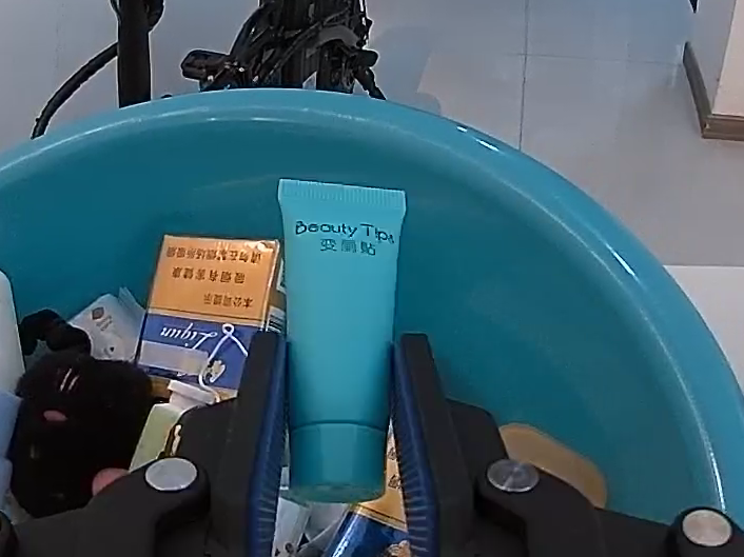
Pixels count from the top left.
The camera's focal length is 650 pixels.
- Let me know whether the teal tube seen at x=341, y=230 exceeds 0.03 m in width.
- no
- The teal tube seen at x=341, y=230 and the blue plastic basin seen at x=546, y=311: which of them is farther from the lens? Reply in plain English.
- Depth comparison of the teal tube seen at x=341, y=230 and the blue plastic basin seen at x=546, y=311: the farther is the blue plastic basin.
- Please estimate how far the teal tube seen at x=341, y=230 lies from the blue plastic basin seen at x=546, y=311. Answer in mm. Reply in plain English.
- The blue plastic basin seen at x=546, y=311 lies at a distance from the teal tube seen at x=341, y=230 of about 94 mm.
